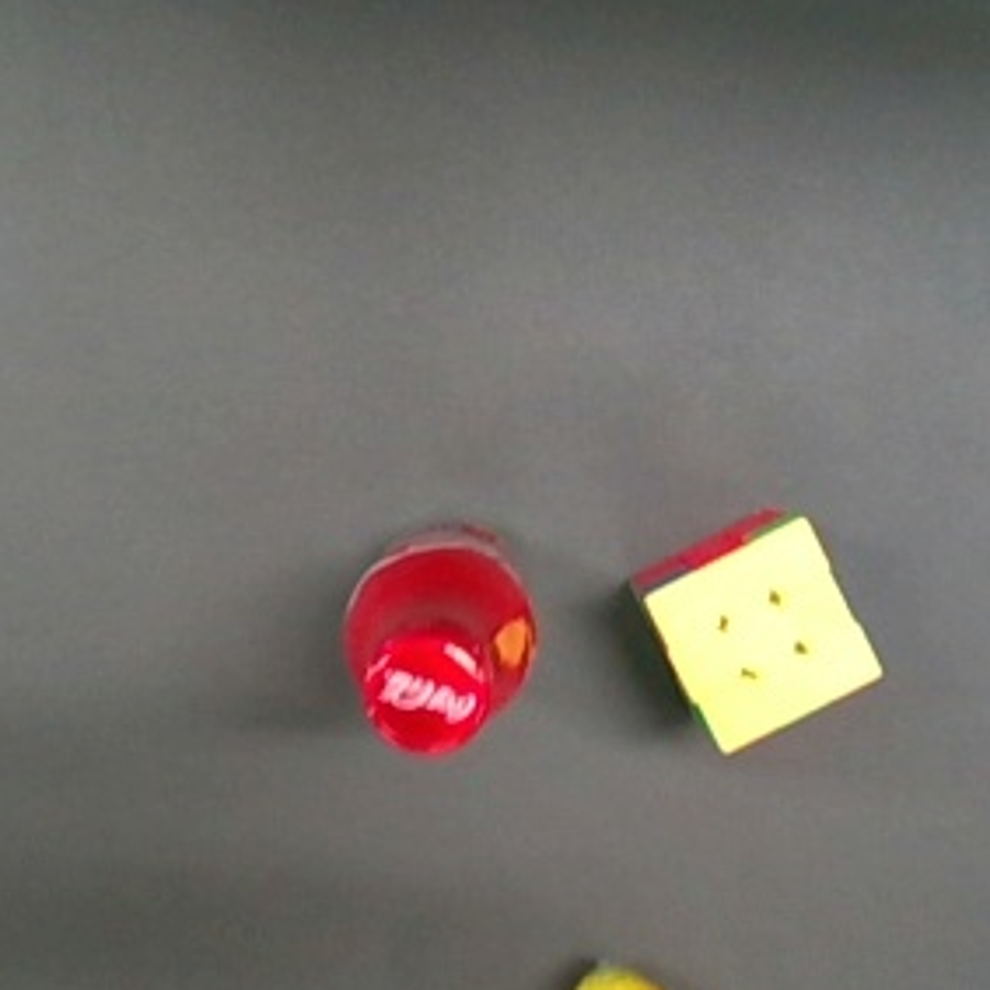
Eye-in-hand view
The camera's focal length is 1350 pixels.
[request] If a scanner bar swept this photo starting at its right side, which would it pass over later, the puzzle cube @ (746, 606) or the bottle @ (435, 631)?
[reply] The bottle
[request] Numbering them 1 and 2 from the right in this photo, which gets number 1, the bottle @ (435, 631) or the puzzle cube @ (746, 606)?
[reply] The puzzle cube
